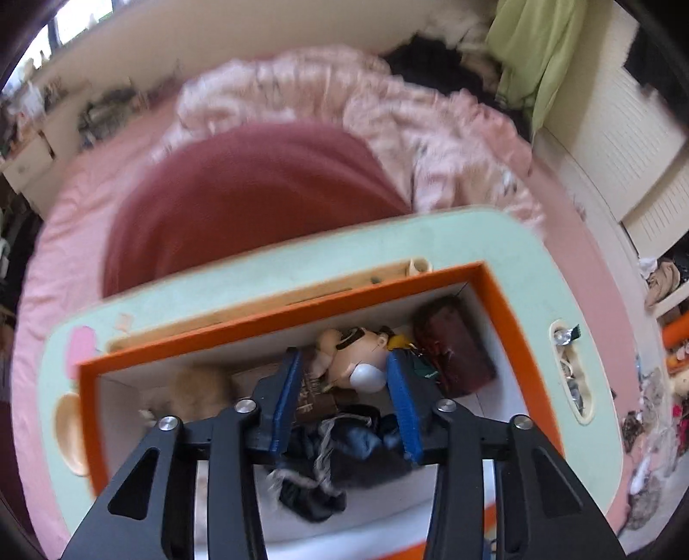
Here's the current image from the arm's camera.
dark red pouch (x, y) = (456, 349)
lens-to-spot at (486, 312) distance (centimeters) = 16.7
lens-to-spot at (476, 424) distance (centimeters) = 6.5
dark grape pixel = no dark grape in view
